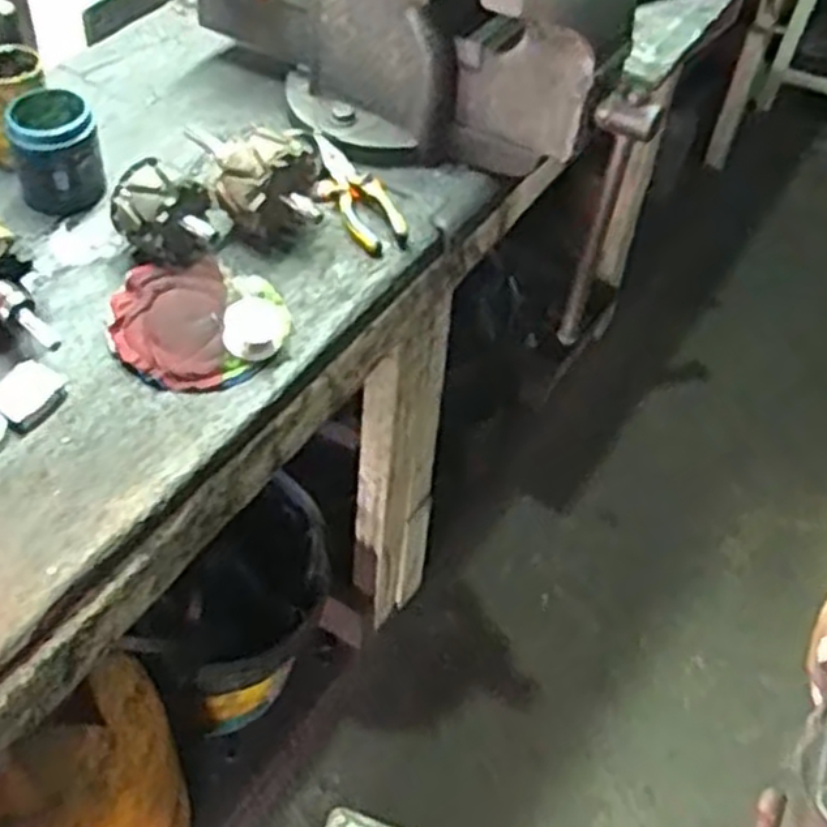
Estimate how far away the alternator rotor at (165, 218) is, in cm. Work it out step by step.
Opposite edges: (109, 209), (216, 209)
Physical span ≈ 11.0 cm
Apparent span = 216 - 109 = 107 px
Focal length ≈ 970 px
Depth = focal length * physical span / apparent span = 970 * 11.0 / 107 = 99.7 cm
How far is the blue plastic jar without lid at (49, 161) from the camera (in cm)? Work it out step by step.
Opposite edges: (42, 88), (70, 217)
Physical span ≈ 14.2 cm
Apparent span = sqrt((70 - 42)^2 + (217 - 88)^2) = 132 px
Depth = focal length * physical span / apparent span = 970 * 14.2 / 132 = 104.3 cm
